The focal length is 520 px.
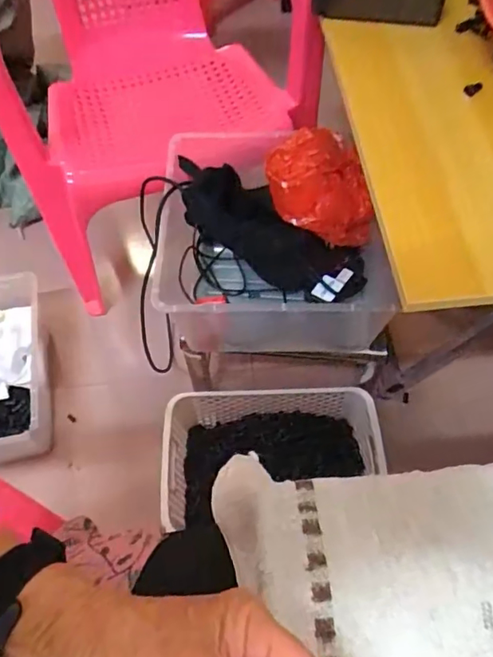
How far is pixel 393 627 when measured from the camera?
287mm

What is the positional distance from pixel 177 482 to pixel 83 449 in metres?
0.198

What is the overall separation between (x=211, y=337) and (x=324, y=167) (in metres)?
0.267

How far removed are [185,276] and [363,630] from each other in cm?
66.3

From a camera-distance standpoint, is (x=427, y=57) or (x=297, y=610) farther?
(x=427, y=57)

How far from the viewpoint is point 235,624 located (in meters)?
0.241

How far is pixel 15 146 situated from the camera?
725 mm

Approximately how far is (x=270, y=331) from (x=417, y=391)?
0.513 metres

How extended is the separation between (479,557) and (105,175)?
67.3cm

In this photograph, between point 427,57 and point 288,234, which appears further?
point 288,234

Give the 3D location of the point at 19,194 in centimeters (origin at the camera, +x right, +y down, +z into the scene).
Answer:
(-46.1, -27.3, 104.9)

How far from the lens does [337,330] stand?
0.634 meters

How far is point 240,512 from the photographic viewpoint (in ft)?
1.165

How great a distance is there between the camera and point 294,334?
65.8cm

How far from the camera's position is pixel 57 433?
2.816ft

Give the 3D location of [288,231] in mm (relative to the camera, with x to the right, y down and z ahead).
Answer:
(63, -147, 781)

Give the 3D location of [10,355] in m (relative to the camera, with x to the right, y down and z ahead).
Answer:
(-0.375, 0.043, 0.822)

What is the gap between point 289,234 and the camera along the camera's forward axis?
2.568ft

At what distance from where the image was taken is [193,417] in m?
0.810

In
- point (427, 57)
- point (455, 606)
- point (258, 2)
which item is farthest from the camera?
point (258, 2)

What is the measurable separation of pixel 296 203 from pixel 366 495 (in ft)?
1.380

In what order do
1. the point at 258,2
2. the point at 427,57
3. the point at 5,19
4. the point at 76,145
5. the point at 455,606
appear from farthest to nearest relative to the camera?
the point at 258,2
the point at 5,19
the point at 76,145
the point at 427,57
the point at 455,606

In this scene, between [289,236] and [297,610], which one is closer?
[297,610]
